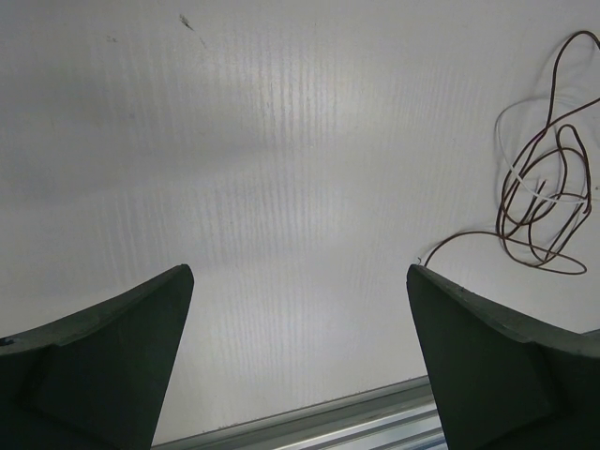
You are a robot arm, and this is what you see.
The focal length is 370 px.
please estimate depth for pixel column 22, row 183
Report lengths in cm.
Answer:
Roughly 17.4 centimetres
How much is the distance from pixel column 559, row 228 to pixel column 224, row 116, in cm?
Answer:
Roughly 29.4 centimetres
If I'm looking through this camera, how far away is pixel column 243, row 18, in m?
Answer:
Roughly 0.177 metres
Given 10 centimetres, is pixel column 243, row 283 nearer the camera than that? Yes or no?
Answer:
No
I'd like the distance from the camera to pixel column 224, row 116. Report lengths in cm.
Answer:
Roughly 19.2 centimetres
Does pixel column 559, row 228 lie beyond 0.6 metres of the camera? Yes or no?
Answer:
No
